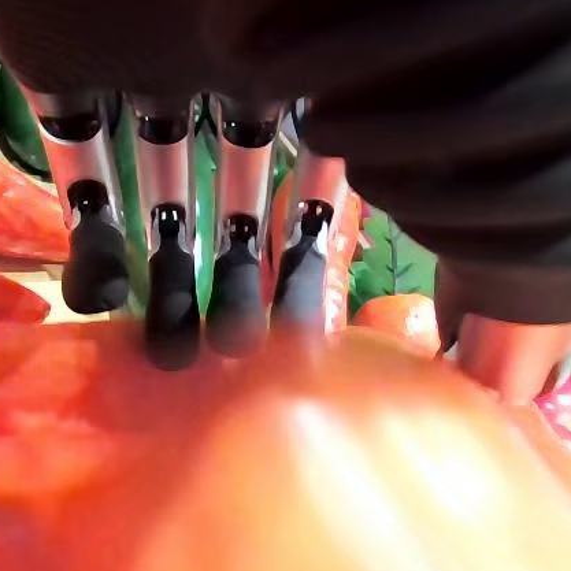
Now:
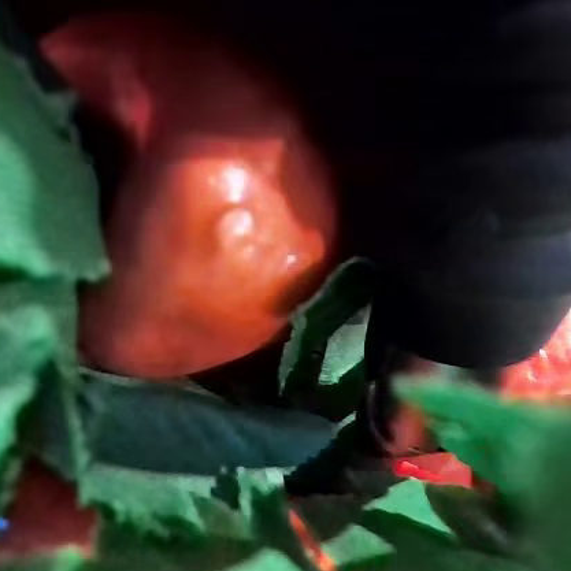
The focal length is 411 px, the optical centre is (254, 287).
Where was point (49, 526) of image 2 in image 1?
on the gripper
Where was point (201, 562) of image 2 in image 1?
on the gripper
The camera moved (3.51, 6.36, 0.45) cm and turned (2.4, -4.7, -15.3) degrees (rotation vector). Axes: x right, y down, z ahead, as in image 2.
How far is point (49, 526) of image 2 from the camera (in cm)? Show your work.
Same point in image 1: it moves with the camera, so can't triangulate
Depth by eye ≈ 4.9 cm
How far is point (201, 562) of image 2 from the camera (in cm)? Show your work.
Same point in image 1: it moves with the camera, so can't triangulate
Depth by eye ≈ 4.5 cm
